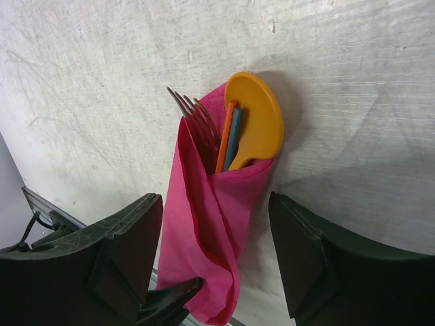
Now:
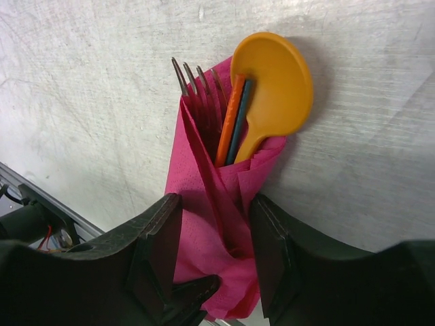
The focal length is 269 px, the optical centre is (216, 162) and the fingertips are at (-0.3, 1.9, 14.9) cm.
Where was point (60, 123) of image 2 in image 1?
[82, 154]
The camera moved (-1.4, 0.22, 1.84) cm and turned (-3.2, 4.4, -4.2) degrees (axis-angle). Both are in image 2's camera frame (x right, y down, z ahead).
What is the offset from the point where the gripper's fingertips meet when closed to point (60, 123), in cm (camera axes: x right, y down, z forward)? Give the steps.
Same point in image 1: (82, 154)
Lens distortion: small
Corrected for the turn = (82, 154) rotated by (3.2, -4.4, 4.2) degrees = (56, 127)
Shift in x = 56 - 60 = -4 px, too small to triangulate
Depth by eye: about 29.0 cm
Right of the camera: about -17.0 cm
Down from the camera: about -4.2 cm
Offset = (right, down, depth) - fingertips = (-17.0, -4.2, 29.0) - (-0.3, 1.9, 14.9) = (-16.7, -6.1, 14.1) cm
Between the fingers? no
